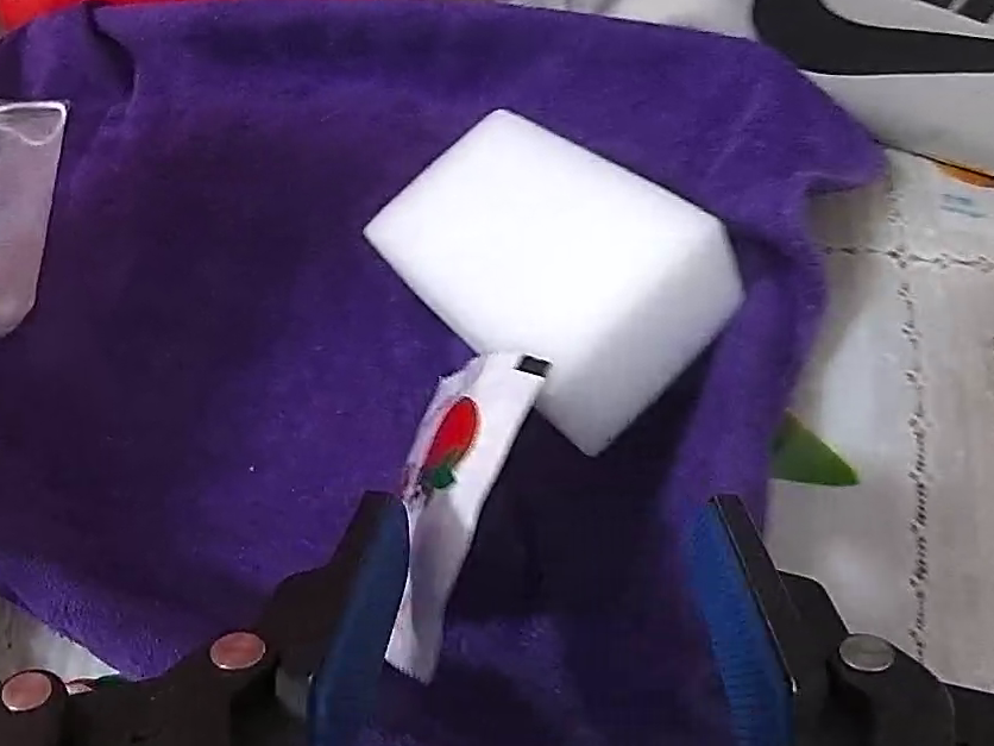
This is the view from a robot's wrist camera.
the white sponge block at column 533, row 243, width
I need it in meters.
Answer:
about 0.050 m
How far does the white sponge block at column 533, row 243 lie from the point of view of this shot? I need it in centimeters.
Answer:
about 15.4 cm
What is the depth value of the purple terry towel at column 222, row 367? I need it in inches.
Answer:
about 7.7 in
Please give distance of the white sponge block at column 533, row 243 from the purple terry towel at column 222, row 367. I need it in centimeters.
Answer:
about 10.4 cm
